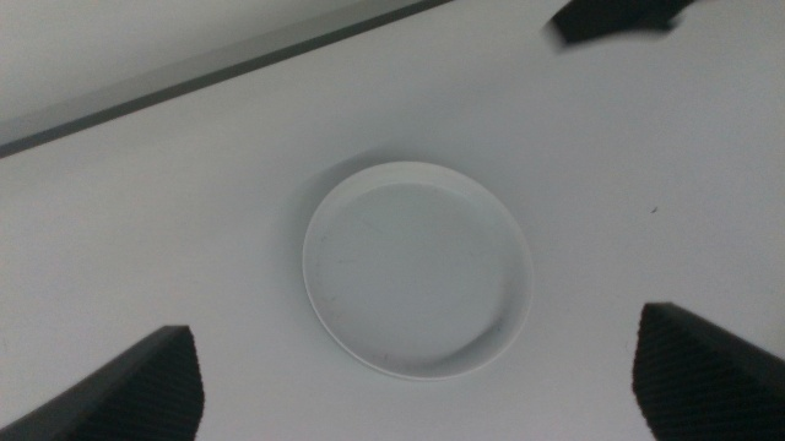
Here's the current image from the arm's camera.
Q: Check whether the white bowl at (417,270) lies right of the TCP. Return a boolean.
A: True
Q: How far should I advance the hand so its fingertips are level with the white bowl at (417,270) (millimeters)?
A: About 310 mm.
